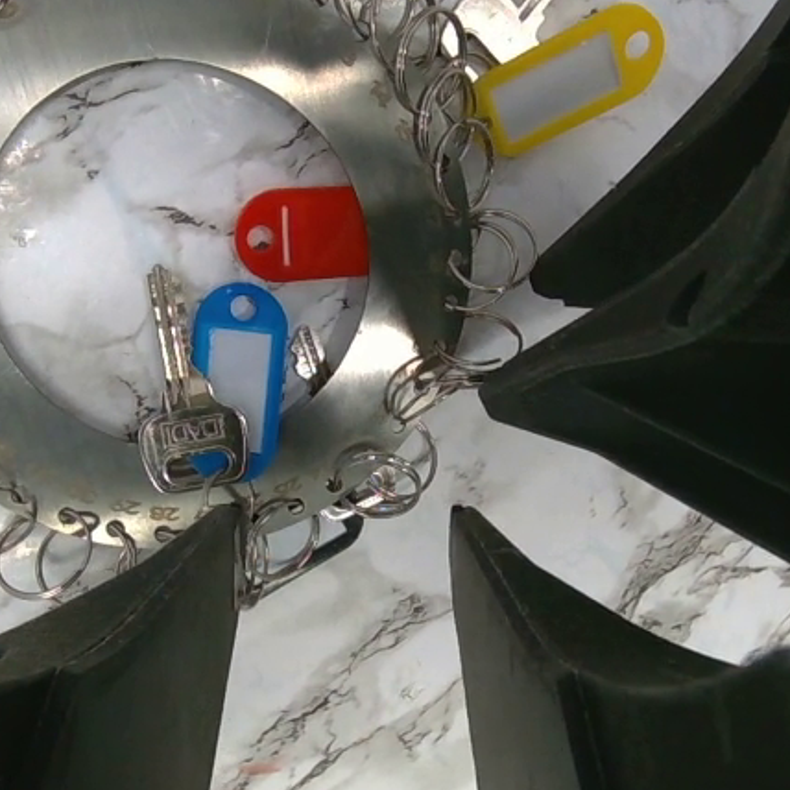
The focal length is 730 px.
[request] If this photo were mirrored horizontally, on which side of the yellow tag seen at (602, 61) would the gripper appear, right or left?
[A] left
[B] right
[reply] [B]
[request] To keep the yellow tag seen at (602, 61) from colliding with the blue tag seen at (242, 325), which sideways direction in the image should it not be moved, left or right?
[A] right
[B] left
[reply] [B]
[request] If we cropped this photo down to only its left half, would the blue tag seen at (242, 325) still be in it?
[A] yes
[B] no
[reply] [A]
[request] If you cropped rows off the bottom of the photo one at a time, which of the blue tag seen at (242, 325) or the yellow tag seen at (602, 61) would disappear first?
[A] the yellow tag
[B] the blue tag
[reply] [B]
